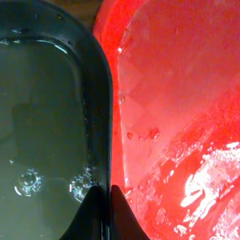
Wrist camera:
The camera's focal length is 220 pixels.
aim check on the dark green tray at (100, 100), tolerance 2 centimeters
[1] Yes [2] No
2

